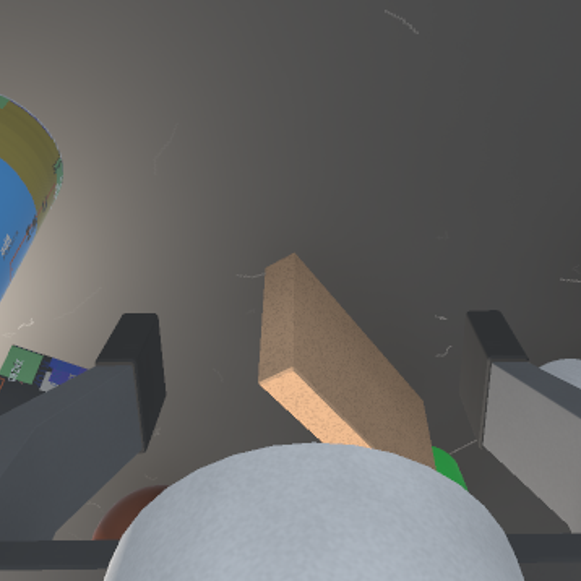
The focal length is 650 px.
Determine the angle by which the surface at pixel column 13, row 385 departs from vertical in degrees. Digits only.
0

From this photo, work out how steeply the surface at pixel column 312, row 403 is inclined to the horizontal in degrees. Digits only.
1

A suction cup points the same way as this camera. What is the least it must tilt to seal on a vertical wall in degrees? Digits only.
48

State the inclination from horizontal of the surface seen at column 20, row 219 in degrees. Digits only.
90

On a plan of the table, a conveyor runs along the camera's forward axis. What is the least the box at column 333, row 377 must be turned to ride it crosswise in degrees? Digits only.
55

